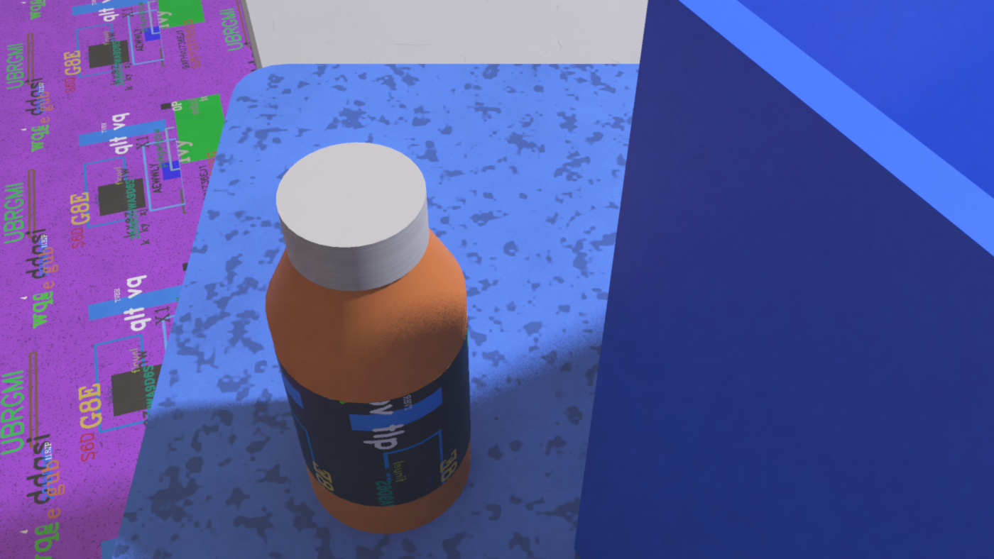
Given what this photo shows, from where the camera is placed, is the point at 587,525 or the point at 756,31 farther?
the point at 587,525

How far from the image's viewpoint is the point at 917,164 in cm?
11.3

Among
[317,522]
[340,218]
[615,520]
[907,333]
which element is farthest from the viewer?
[317,522]

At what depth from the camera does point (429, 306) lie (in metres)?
0.215

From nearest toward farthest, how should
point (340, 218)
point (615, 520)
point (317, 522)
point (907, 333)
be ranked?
point (907, 333)
point (340, 218)
point (615, 520)
point (317, 522)

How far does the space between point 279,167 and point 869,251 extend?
0.271 meters

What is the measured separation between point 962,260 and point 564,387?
19.6 cm

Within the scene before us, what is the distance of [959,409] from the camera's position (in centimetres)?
11.7

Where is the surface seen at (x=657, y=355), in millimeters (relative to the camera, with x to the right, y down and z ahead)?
(28, 13, 179)

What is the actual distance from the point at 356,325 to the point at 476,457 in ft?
0.288

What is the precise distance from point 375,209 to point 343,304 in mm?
21

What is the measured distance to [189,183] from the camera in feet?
4.915

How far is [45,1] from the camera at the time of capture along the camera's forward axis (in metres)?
1.797

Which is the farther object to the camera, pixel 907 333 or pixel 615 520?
pixel 615 520

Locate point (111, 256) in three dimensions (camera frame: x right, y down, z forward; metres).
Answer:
(-0.531, -0.032, 1.403)

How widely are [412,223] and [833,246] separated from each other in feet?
0.309

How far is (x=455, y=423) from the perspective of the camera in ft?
0.812

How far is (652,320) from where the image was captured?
0.576 feet

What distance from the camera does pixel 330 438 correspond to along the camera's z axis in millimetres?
236

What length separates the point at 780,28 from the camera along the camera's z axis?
0.149m

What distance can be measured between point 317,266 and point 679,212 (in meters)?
0.079

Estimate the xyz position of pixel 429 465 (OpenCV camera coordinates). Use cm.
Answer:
(-1.6, 4.6, 25.0)
